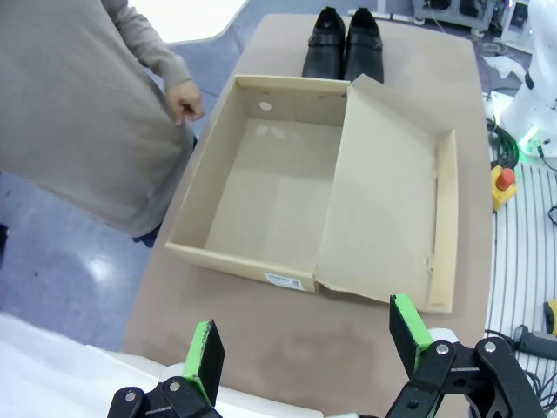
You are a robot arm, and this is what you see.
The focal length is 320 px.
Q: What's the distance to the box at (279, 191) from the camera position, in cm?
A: 56.5 cm from the camera.
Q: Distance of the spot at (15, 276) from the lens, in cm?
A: About 177.1 cm from the camera.
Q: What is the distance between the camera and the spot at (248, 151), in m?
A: Estimated at 0.611 m.
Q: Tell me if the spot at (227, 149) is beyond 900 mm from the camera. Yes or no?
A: No.
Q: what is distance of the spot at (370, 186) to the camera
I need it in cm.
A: Around 44.4 cm.
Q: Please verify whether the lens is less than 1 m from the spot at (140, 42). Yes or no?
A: Yes.
